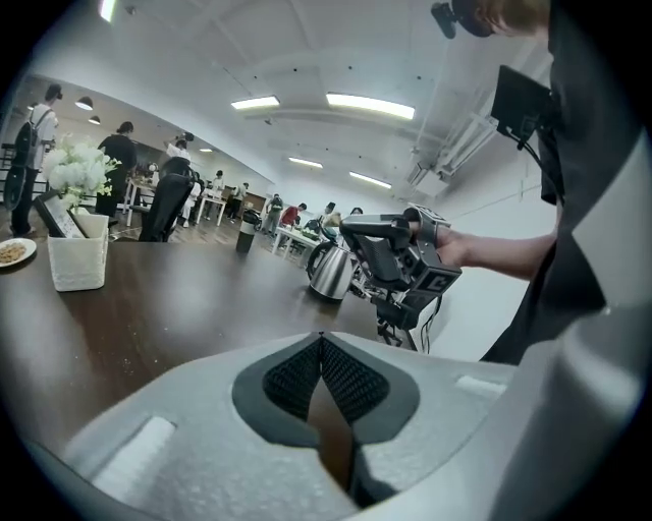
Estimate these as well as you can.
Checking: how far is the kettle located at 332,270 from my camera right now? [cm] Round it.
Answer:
That's 57 centimetres.
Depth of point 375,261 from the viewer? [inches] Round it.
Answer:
Point 375,261 sits about 9 inches away.
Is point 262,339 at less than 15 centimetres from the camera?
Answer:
no
